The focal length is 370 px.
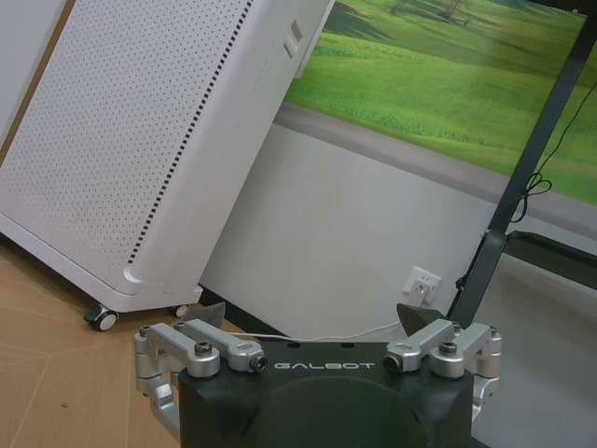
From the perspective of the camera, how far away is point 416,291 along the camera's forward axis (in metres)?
1.04

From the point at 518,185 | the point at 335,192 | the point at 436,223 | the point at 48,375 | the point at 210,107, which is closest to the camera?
the point at 48,375

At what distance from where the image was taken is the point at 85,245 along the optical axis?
847mm

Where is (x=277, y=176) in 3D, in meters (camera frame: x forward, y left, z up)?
(1.256, 0.057, 0.172)

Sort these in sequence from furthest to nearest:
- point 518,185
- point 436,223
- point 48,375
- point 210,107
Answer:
point 436,223 > point 518,185 > point 210,107 > point 48,375

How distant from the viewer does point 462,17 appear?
44.38 inches

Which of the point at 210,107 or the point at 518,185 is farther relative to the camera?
the point at 518,185

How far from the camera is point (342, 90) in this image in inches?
48.04

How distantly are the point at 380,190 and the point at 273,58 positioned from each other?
500 millimetres

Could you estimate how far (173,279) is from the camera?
933 millimetres

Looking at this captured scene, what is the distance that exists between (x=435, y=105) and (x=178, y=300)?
0.96m

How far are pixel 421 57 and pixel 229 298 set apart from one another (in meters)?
1.00

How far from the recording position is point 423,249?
3.544ft

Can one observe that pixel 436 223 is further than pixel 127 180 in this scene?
Yes

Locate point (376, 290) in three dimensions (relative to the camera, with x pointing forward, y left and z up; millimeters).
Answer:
(1109, -250, -194)

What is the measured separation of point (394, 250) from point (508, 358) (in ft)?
1.37

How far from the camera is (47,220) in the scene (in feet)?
2.94

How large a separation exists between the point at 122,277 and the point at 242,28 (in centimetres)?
60.9

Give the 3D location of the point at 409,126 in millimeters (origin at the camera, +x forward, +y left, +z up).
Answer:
(1136, -361, 314)

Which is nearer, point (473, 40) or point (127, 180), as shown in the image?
point (127, 180)

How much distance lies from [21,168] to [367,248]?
982mm

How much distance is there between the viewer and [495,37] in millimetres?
1089

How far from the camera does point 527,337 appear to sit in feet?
3.19
